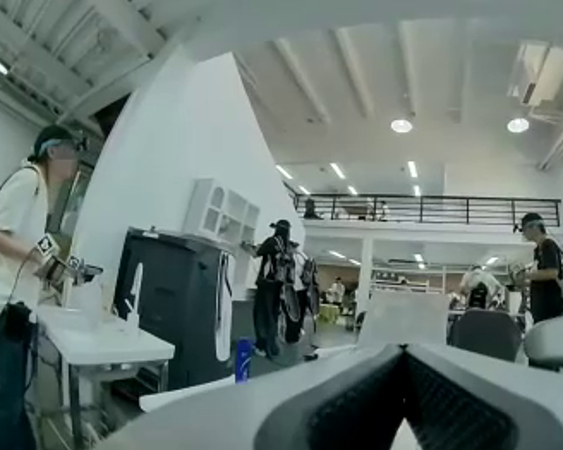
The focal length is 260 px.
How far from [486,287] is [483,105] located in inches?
182.22

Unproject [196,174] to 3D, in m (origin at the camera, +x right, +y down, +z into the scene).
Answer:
(-1.001, -0.569, 3.186)

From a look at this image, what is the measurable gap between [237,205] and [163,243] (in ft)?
6.459

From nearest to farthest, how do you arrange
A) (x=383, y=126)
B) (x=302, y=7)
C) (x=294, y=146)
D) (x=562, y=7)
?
(x=562, y=7), (x=302, y=7), (x=383, y=126), (x=294, y=146)

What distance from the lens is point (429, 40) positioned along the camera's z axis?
386.4cm

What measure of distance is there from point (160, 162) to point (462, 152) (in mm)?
6532

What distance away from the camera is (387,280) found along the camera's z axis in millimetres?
6755

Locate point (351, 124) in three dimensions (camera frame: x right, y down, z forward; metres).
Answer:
(1.860, -2.950, 7.114)

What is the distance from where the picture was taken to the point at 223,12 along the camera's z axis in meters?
1.633

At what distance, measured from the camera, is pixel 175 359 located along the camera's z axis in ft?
4.928

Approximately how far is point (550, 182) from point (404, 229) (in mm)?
4152

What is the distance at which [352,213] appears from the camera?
720.4 cm

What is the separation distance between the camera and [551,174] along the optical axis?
4027 millimetres

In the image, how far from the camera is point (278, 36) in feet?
5.044

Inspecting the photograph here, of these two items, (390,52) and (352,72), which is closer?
(390,52)

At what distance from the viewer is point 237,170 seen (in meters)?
3.783

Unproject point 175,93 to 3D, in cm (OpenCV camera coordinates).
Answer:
(-82.8, -92.3, 189.9)

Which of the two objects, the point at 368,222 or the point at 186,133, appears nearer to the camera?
the point at 186,133

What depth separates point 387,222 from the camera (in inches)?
237.45

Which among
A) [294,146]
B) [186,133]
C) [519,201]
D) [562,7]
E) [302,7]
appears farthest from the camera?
[294,146]

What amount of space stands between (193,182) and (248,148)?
111.8 centimetres

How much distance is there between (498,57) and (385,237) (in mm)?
4901

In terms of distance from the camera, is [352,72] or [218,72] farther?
[352,72]
